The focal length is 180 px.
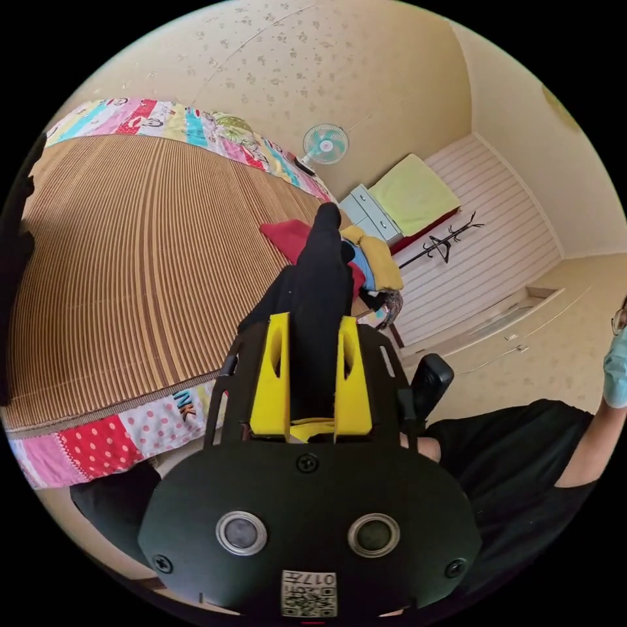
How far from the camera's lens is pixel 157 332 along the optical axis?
0.252 meters

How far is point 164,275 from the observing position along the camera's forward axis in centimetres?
29.5

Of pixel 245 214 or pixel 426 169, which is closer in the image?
pixel 245 214

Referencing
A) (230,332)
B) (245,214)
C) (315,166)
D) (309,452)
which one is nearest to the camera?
(309,452)

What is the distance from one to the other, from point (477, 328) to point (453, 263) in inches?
44.26

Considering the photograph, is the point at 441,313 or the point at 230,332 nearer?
the point at 230,332

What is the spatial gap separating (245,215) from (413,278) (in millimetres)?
3132

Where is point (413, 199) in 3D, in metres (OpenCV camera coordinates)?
(1.471, -1.859, 2.242)

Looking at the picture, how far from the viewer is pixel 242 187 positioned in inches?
25.14

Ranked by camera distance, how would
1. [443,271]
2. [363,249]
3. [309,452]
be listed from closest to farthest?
[309,452] → [363,249] → [443,271]

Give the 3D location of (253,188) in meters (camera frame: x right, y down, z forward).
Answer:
(-0.298, -0.617, 0.701)

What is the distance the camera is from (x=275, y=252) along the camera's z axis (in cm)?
58.3

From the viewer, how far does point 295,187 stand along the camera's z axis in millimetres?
1098

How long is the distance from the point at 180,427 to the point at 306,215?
1.079 meters

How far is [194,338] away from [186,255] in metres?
0.207

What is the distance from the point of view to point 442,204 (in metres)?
2.038

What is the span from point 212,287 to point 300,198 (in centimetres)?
99.1

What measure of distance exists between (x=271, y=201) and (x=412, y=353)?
11.227 ft

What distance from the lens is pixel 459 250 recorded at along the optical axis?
2.340 m

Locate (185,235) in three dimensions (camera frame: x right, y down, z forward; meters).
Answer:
(-0.333, -0.214, 0.364)

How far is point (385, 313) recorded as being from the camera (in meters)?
1.154

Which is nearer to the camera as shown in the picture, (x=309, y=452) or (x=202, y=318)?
(x=309, y=452)

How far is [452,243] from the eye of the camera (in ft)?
7.790
